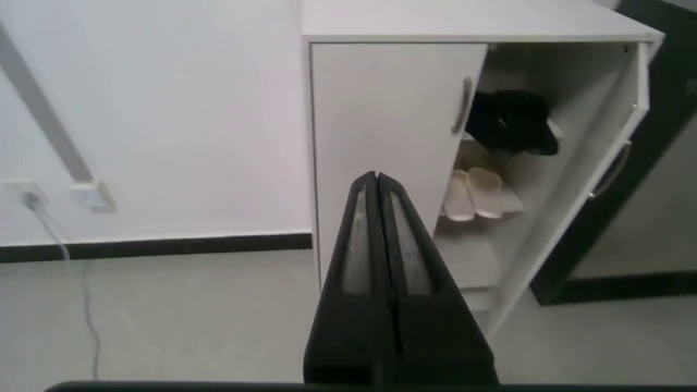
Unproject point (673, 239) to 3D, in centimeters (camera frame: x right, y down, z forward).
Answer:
(78.5, 8.9, 85.7)

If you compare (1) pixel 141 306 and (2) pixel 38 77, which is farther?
(1) pixel 141 306

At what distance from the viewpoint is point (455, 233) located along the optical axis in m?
1.00

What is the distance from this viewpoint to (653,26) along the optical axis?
636 mm

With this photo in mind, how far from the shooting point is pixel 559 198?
0.69m

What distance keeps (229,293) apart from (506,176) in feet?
2.60

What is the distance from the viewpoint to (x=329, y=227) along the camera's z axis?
65.8 centimetres

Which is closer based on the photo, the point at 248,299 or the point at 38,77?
the point at 38,77

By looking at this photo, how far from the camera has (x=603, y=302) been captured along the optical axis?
1036 millimetres

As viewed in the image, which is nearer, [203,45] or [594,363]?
[203,45]

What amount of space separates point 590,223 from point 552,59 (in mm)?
366

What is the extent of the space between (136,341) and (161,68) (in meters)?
0.67

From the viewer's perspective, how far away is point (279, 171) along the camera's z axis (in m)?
0.91

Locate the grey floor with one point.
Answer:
[163,316]

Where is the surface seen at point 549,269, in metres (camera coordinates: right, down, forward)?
(0.528, 0.177, 0.932)

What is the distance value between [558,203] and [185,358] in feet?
2.99

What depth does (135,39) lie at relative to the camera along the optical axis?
0.67 metres

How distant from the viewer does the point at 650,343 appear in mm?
969
